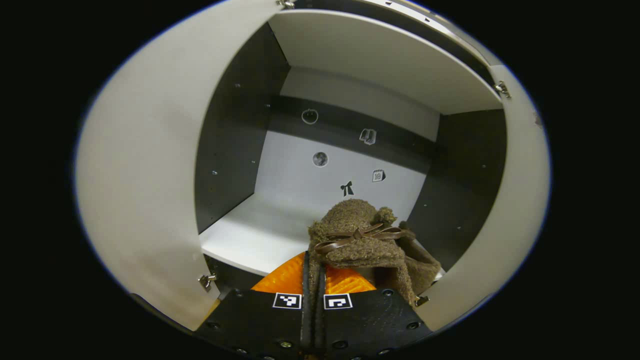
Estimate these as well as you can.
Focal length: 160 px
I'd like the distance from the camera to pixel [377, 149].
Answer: 38.4 centimeters
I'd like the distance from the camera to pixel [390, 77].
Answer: 27.4 centimeters
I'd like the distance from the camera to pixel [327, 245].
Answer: 11.4 centimeters
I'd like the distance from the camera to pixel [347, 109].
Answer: 35.4 centimeters
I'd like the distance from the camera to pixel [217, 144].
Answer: 19.0 centimeters
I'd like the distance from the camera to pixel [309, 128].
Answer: 37.6 centimeters
